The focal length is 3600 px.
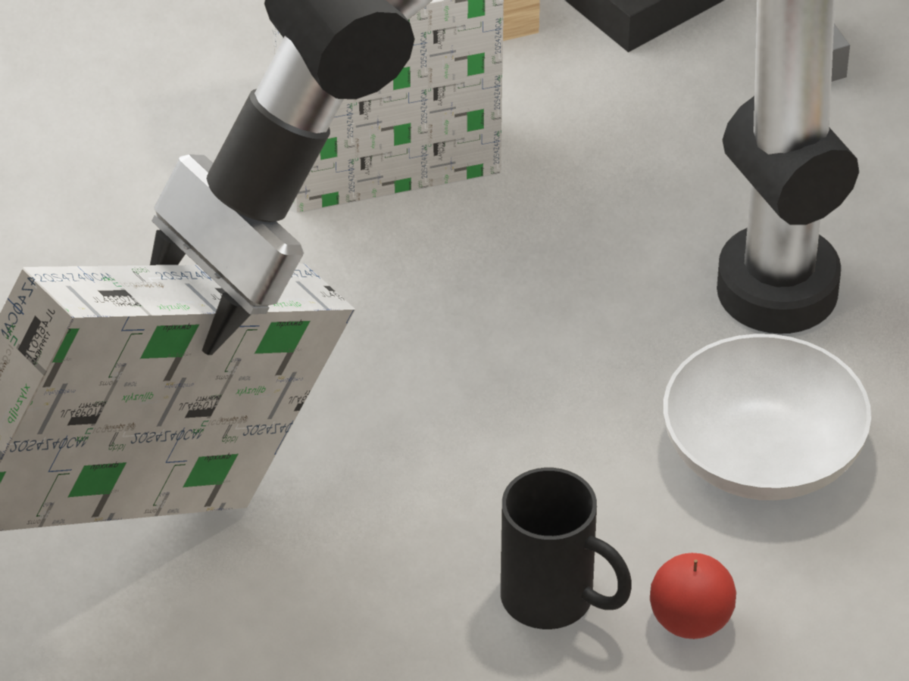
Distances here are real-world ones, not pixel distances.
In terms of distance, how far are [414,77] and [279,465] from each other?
0.33 meters

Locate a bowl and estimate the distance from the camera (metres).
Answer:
[766,416], 2.683 metres

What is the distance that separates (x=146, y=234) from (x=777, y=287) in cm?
49.5

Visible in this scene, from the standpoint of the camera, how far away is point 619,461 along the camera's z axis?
2657mm

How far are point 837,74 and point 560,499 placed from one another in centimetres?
56.7

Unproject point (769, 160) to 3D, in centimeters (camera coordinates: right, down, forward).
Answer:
(23.1, -13.2, 263.6)

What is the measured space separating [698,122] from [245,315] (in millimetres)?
610

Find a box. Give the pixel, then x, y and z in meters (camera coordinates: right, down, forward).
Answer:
(148, 391), at (-0.207, 0.034, 2.429)

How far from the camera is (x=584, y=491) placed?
251.6 cm

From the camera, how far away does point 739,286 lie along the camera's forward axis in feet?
8.96

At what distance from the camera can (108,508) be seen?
8.156 ft

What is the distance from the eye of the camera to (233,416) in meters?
2.52

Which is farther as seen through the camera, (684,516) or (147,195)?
(147,195)

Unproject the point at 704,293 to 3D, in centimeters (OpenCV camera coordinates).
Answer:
(19.3, -3.6, 277.5)

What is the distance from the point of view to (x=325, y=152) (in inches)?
110.08

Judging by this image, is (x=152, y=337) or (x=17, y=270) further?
(x=17, y=270)

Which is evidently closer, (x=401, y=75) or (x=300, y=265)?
(x=300, y=265)

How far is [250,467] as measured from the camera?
2.58 meters

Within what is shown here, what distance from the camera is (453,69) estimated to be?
2771 millimetres
